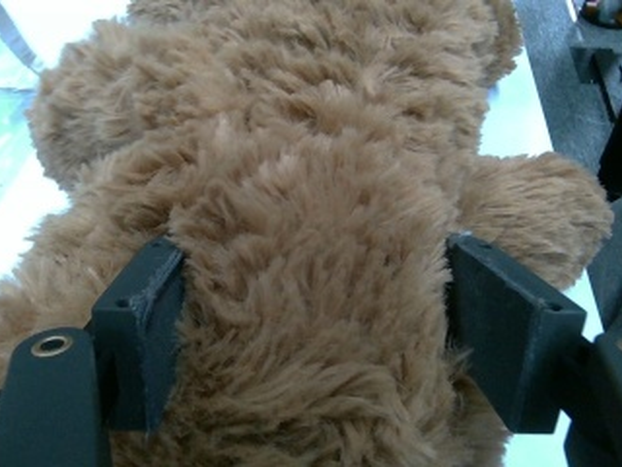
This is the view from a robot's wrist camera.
[request] How much distance lies between the spot at pixel (298, 304) and the spot at pixel (370, 440), point to point (cm)? Digits only.
[reply] 2.5
[request] Could you estimate how far the spot at pixel (385, 308) is from the camera (cm)? Digits only.
[reply] 7.8
[request] What's the range from the camera to the spot at pixel (119, 253) (cm)? Digits only.
[reply] 8.5
[request] Less than 9 centimeters between the lens and the spot at pixel (551, 399)? Yes or no?
[reply] Yes.
[request] Please tell me the depth of the spot at pixel (76, 407) as seen from the camera. Answer in cm. Digits only.
[reply] 4.8
[request] Distance, the spot at pixel (119, 253) to the spot at pixel (76, 407) (cm)? Digits only.
[reply] 4.3
[request] How far is the spot at pixel (551, 399) from the spot at pixel (488, 384) (cm)? Digits only.
[reply] 1.0
